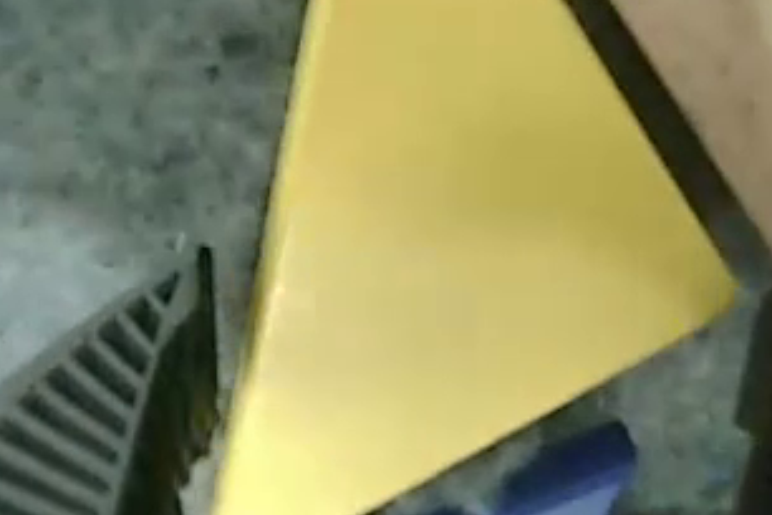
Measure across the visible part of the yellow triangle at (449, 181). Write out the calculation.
Real size ~ 4.5 cm
Opposite edges: (283, 150), (702, 230)
Size in the image = sqrt((702 - 283)**2 + (230 - 150)**2) = 427 px
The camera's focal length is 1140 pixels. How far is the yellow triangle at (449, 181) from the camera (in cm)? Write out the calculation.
Depth = focal length * real size / size in the image = 1140 * 4.5 / 427 = 12.0 cm
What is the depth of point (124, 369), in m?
0.10
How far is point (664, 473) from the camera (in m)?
0.14
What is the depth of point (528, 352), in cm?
12.4
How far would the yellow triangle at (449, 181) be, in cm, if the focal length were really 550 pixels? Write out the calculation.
Depth = focal length * real size / size in the image = 550 * 4.5 / 427 = 5.8 cm
